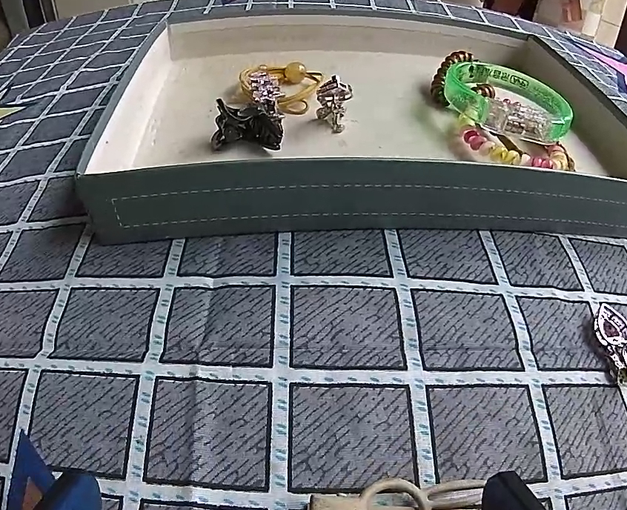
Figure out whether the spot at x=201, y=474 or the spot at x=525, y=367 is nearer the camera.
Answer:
spot at x=201, y=474
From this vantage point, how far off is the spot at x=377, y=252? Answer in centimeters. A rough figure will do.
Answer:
18
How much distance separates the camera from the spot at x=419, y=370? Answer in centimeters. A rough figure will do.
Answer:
14
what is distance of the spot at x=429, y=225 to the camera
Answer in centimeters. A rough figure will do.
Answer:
19
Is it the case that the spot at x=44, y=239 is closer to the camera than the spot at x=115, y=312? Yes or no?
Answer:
No
